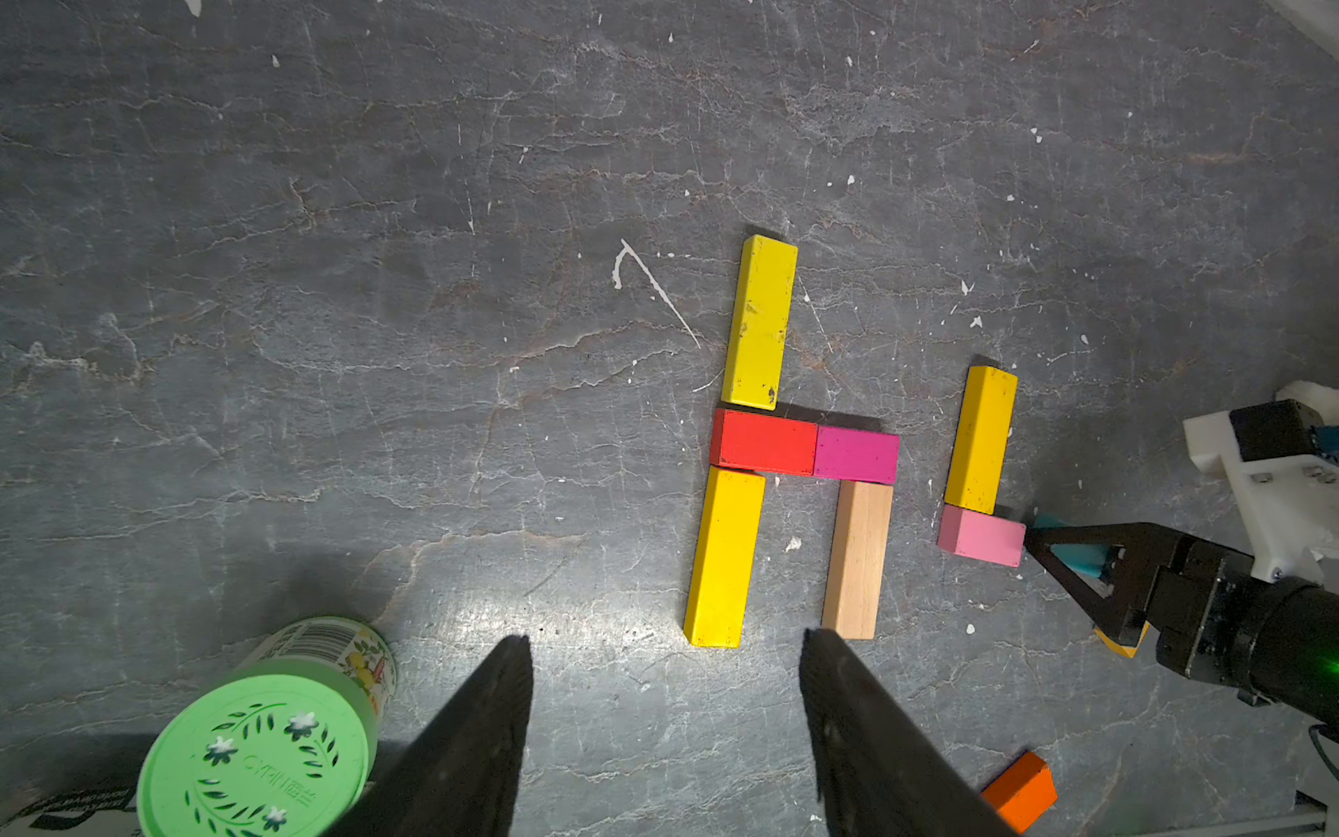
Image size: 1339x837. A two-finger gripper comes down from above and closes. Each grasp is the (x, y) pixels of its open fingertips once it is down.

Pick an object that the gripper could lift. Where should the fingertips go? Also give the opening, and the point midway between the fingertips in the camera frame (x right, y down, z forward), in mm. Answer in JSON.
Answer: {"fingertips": [[681, 522], [766, 528]], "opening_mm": 53, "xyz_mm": [33, 65, 267]}

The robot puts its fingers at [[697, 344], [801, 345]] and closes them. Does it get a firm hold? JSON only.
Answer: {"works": true}

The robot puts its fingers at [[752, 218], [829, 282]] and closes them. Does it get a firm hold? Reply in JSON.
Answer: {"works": false, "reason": "slips"}

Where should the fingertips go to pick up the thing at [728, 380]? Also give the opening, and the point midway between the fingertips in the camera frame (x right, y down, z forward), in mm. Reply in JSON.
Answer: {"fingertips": [[713, 315], [792, 335]], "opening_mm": 51, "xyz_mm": [50, -42, 271]}

